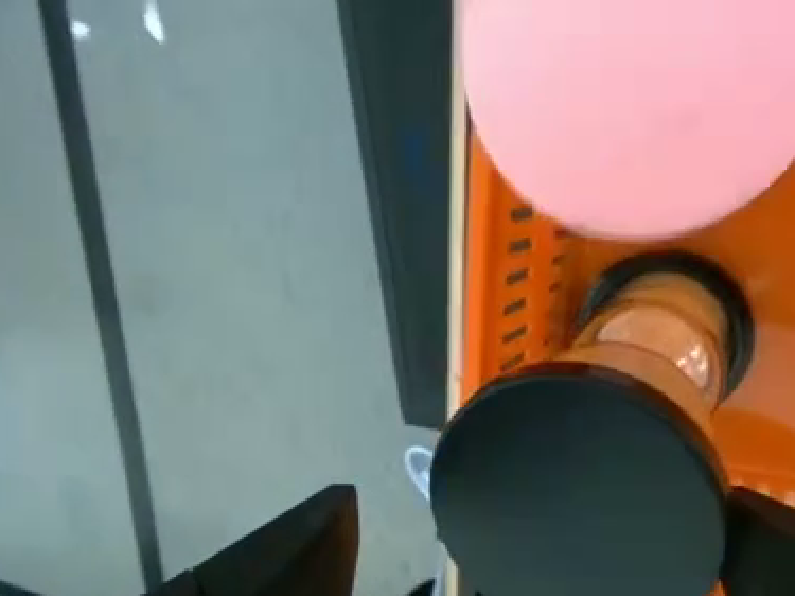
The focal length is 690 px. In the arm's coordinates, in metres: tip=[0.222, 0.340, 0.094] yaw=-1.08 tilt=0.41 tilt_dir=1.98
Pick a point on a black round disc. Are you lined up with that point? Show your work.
Black round disc: at (575, 465)
Spot straight below the gripper: (533, 508)
Offset right in the picture ≈ 0.011 m
Offset up in the picture ≈ 0.016 m
Picture right, in the arm's axes = (cos(yaw), sin(yaw)) = (cos(-1.08), sin(-1.08)) = (0.471, -0.882)
Picture up, in the arm's axes = (-sin(yaw), cos(yaw)) = (0.882, 0.471)
Move = offset right × picture right + offset up × picture up = 0.011 × (0.471, -0.882) + 0.016 × (0.882, 0.471) = (0.019, -0.002) m
New position = tip + move = (0.222, 0.340) + (0.019, -0.002) = (0.241, 0.338) m
Distance to move = √(0.019² + (-0.002)²) = 0.019 m
Lined up (within 0.02 m)? 0.019 < 0.02, so yes
